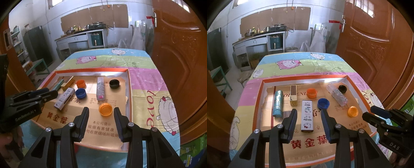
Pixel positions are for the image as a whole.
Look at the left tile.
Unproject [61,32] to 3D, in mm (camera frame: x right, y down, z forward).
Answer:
(-1197, -1655, 1708)

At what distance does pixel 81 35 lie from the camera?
1.30 meters

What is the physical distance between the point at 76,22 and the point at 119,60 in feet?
6.79

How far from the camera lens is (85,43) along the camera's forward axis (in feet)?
5.56

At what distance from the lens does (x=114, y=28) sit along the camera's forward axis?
145.2 cm

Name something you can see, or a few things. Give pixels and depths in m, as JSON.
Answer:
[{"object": "yellow-orange cap", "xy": [105, 109], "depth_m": 0.174}, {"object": "Hello Kitty box", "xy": [64, 96], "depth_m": 0.209}]

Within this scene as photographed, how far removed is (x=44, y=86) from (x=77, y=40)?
1.56 meters

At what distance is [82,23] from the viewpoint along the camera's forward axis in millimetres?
1474

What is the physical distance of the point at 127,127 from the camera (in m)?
0.07

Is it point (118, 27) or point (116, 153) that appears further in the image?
point (118, 27)

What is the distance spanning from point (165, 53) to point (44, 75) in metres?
2.17

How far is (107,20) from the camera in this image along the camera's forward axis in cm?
136.4

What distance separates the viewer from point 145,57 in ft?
1.21

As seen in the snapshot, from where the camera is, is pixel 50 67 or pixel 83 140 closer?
pixel 83 140

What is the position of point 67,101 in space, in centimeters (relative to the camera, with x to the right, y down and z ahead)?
(-9.8, 3.6, 21.1)

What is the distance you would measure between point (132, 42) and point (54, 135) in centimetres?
151.6

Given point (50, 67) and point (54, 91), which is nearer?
point (54, 91)

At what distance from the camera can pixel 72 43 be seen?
1619mm
